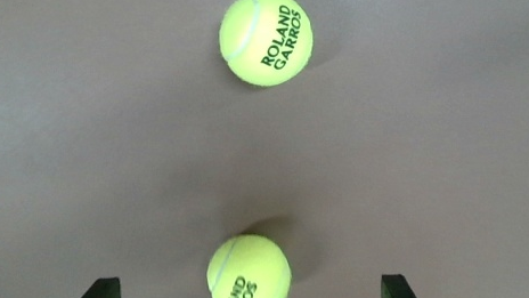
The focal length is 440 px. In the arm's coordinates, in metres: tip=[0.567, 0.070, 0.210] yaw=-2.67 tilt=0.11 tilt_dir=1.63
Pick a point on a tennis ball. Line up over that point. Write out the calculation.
Tennis ball: pixel (267, 38)
Where the gripper would land: (276, 140)
Gap right in the image ≈ -0.002 m
Gap up in the image ≈ 0.085 m
Image right, in the arm's axes = (cos(yaw), sin(yaw)) = (cos(-2.67), sin(-2.67)) = (-0.891, -0.454)
Image up, in the arm's axes = (-sin(yaw), cos(yaw)) = (0.454, -0.891)
Move = gap right × image right + gap up × image up = -0.002 × (-0.891, -0.454) + 0.085 × (0.454, -0.891) = (0.040, -0.075) m
New position = tip + move = (0.567, 0.070) + (0.040, -0.075) = (0.607, -0.005) m
Length of the move = √(0.040² + (-0.075)²) = 0.085 m
Lined up to begin with (within 0.02 m)? 0.085 ≥ 0.02, so no
